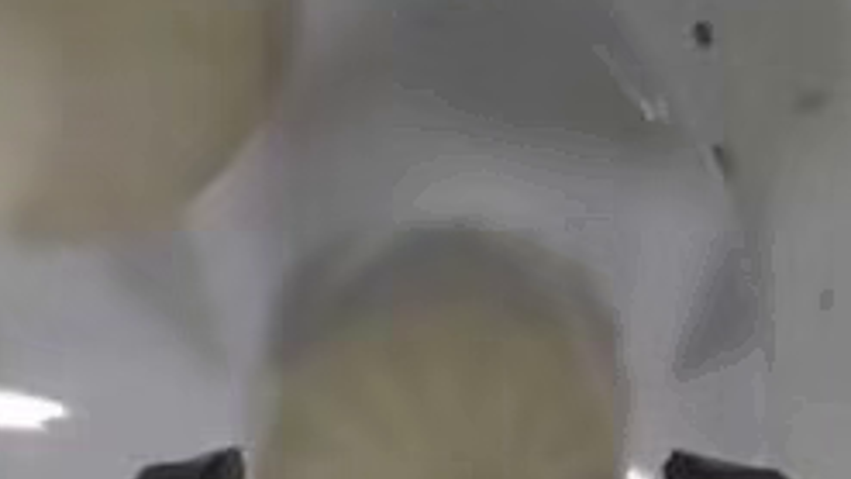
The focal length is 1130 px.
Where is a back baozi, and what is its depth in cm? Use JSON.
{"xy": [439, 415], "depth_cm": 25.3}
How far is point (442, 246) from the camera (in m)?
0.254
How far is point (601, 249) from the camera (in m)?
0.260
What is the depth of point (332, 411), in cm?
25.0
